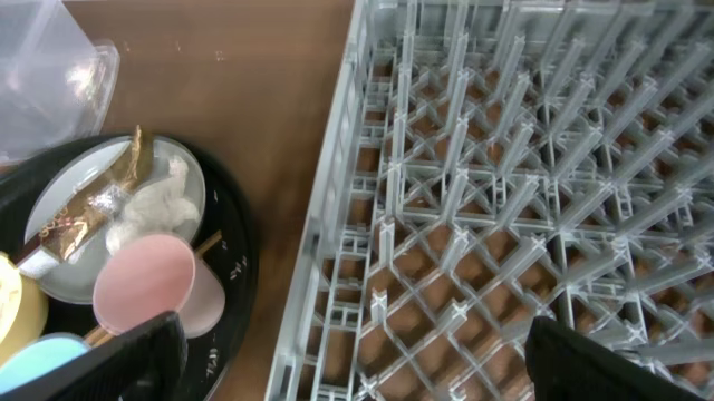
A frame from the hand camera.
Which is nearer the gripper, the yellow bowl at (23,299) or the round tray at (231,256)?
the round tray
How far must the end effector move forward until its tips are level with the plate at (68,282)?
219 millimetres
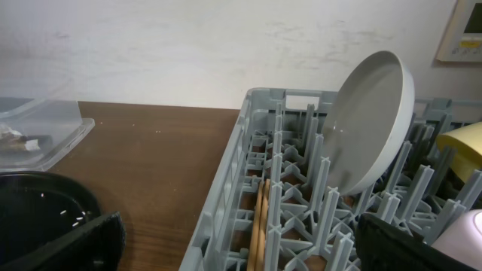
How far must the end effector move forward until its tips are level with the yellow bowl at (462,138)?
176 millimetres
